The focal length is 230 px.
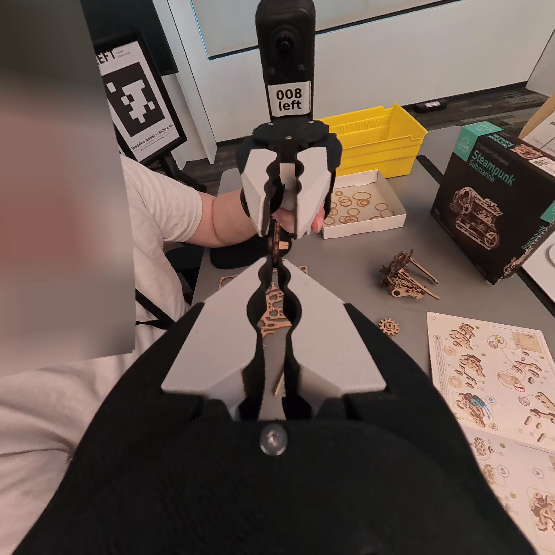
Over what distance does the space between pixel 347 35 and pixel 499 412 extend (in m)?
3.057

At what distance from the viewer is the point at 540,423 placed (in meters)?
0.261

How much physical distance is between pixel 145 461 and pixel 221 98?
3113mm

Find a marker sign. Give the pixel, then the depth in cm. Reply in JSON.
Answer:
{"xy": [135, 99], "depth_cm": 72.9}

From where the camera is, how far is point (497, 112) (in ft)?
7.247

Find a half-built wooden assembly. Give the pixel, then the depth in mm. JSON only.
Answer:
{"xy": [402, 282], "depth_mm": 378}

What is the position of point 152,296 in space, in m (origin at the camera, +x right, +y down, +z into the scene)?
(-0.208, 0.032, 0.387)

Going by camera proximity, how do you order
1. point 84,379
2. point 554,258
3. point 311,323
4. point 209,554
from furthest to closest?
1. point 554,258
2. point 84,379
3. point 311,323
4. point 209,554

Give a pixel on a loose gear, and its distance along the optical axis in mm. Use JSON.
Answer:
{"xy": [389, 326], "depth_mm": 361}

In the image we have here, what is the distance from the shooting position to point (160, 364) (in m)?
0.071

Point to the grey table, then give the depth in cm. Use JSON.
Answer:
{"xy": [345, 270], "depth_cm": 45.1}

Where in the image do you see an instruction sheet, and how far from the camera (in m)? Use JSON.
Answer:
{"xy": [495, 375], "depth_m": 0.298}

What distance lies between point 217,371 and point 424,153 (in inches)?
32.08

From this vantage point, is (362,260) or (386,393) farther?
(362,260)

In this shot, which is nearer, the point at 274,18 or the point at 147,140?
the point at 274,18

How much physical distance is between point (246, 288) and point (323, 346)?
0.145 feet

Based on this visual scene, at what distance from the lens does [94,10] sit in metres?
0.960

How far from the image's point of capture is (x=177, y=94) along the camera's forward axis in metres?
2.192

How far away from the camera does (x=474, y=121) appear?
217.6 centimetres

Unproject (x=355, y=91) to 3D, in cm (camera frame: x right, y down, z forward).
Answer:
(81.9, -195.9, 244.9)

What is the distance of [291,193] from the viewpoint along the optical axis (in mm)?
235

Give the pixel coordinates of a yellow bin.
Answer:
(375, 141)

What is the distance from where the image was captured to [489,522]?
4.2 cm
